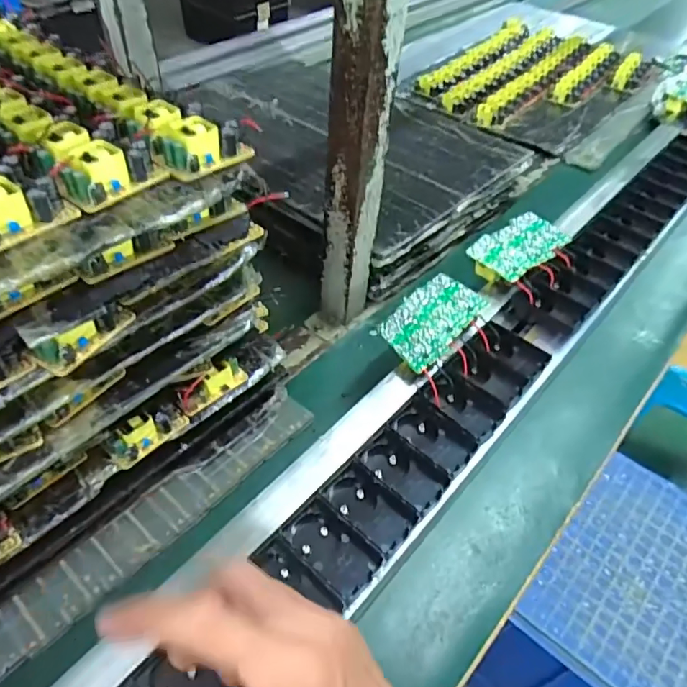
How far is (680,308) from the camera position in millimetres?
673

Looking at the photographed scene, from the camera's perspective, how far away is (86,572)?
1.289ft

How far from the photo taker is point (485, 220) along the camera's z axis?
0.736 meters

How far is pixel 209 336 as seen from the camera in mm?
415

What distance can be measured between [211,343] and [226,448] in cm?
11.8

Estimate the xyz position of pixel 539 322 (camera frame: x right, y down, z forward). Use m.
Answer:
(0.202, -0.020, 0.552)

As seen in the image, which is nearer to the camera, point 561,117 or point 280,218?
point 280,218

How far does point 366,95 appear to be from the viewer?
42.6 cm

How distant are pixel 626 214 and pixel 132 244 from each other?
61.3 centimetres

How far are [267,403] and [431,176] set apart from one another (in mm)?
384

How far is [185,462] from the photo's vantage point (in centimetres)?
45.8

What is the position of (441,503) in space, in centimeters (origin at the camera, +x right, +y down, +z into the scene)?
(7.6, 12.6, 40.2)

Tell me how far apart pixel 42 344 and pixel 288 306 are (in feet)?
1.380

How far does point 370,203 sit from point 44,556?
40.9cm

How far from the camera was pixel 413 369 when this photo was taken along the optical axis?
47.5 centimetres

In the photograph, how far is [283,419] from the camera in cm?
50.6

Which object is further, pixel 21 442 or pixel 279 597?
pixel 21 442

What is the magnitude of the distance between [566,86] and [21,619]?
1.154 meters

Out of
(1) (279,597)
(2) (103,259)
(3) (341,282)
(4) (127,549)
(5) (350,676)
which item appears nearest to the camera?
(5) (350,676)

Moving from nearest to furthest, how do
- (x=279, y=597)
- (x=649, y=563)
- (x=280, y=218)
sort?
1. (x=279, y=597)
2. (x=280, y=218)
3. (x=649, y=563)

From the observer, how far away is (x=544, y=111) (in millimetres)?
1003

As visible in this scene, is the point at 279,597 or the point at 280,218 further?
the point at 280,218

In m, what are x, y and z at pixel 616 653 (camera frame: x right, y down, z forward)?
(0.384, 0.439, 0.720)
